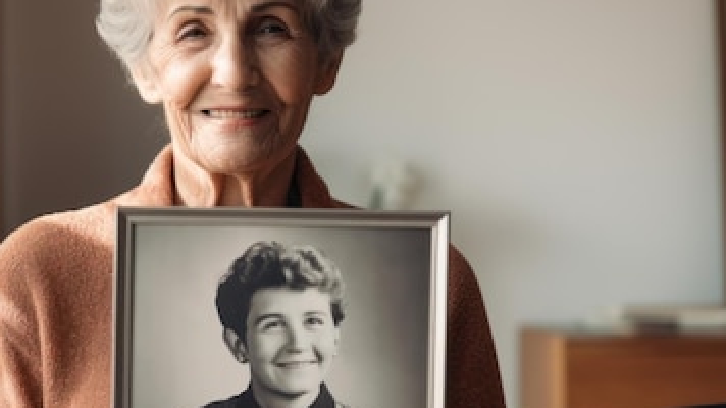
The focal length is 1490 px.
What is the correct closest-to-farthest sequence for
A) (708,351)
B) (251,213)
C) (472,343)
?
(251,213)
(472,343)
(708,351)

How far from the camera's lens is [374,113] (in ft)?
12.5

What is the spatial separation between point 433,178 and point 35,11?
1.08 meters

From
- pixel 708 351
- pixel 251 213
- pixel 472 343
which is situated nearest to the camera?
pixel 251 213

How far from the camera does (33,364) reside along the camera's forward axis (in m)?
1.33

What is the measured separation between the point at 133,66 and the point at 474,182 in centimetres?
247

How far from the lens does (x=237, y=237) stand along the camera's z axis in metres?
1.18

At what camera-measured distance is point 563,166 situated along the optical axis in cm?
386

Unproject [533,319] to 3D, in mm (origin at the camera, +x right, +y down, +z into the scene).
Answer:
(437, 296, 3838)

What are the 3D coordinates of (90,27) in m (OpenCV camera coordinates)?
(-0.67, -0.44, 3.65)

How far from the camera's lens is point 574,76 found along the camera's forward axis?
388cm

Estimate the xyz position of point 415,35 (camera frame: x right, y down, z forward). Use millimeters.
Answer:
(133, -432, 3832)

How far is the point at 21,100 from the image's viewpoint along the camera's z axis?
366cm

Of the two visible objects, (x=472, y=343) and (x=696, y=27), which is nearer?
(x=472, y=343)

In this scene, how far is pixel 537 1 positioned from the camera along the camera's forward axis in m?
3.87

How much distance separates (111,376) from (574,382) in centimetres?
222

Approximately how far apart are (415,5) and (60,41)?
907 mm

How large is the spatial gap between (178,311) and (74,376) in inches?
8.1

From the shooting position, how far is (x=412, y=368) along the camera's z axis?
1.19 m

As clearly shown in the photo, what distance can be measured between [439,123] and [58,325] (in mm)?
2553

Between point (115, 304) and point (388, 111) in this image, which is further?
point (388, 111)

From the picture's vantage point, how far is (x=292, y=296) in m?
1.18

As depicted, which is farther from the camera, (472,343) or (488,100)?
(488,100)
